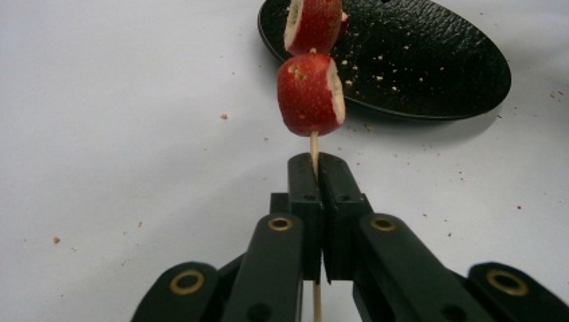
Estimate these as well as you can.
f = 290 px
What depth does the camera see the round black plate at? In inches, please. -> 9 in
How far do you reckon the round black plate at (423, 70) is from the red cored fruit at (309, 83)? In inches, please. -> 8 in
What distance is the red cored fruit at (309, 83) from the camera at? In inches, please. -> 3 in
